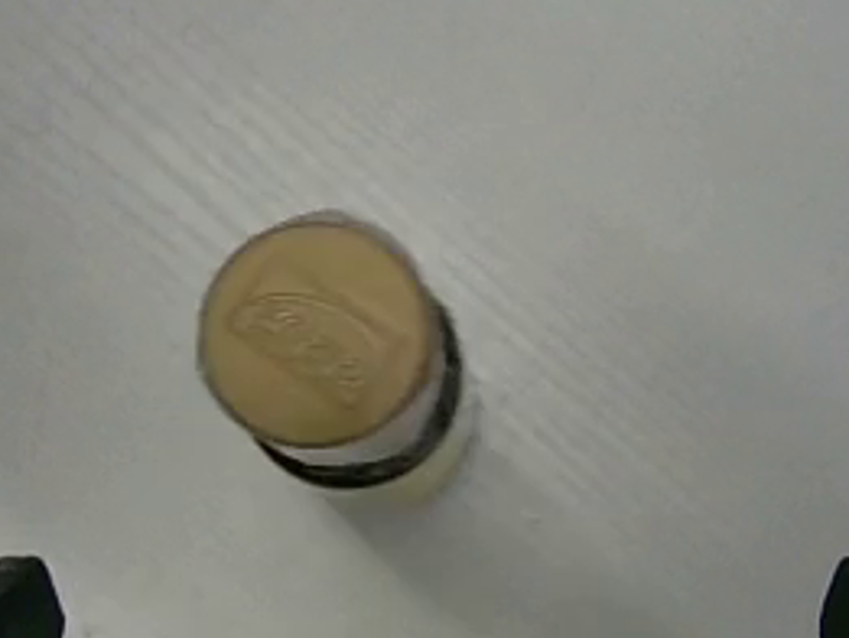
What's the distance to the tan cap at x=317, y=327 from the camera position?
~14.5 cm
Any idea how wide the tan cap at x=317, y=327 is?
~2.6 cm
